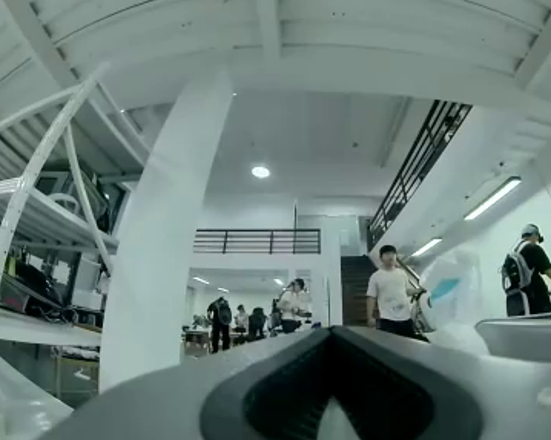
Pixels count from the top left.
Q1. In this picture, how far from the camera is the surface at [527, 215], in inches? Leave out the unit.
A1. 83.7

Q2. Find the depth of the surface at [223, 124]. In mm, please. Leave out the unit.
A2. 1423

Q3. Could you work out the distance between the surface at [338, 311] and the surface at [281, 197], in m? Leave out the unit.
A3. 4.875

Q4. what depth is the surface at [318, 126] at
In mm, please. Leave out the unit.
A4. 5338

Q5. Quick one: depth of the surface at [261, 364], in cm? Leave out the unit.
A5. 7.4

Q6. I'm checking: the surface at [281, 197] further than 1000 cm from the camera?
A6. no

